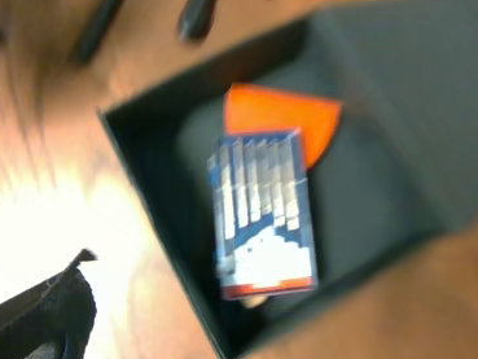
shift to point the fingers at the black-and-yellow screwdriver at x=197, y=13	Left by 89 mm, up by 24 mm
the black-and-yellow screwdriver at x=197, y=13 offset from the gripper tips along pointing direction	339 mm
